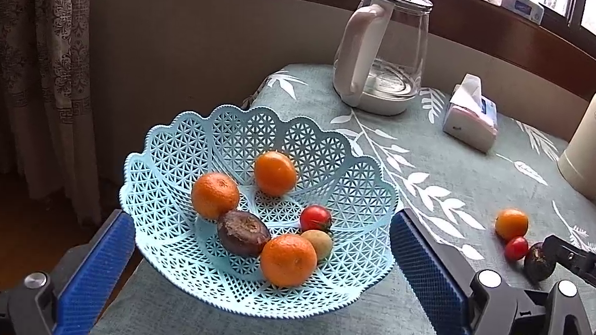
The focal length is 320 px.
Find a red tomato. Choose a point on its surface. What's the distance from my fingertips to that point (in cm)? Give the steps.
Where the fingertips would meet: pixel (259, 207), depth: about 13.1 cm
Red tomato: pixel (316, 215), depth: about 25.2 cm
Forward = object depth - fingertip depth = 25.2 - 13.1 = 12.1 cm
Right of the fingertips: about 4.6 cm
Down from the fingertips: about 4.0 cm
Distance = sqrt(forward^2 + right^2 + down^2) = sqrt(12.1^2 + 4.6^2 + 4.0^2) = 13.5 cm
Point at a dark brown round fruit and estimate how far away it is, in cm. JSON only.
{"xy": [241, 232], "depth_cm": 21.9}
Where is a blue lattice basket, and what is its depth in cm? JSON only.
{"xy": [175, 238], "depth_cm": 22.0}
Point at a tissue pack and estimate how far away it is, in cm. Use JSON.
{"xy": [471, 115], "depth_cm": 41.9}
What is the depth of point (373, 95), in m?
0.47
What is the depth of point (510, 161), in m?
0.40
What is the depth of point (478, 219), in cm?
29.7
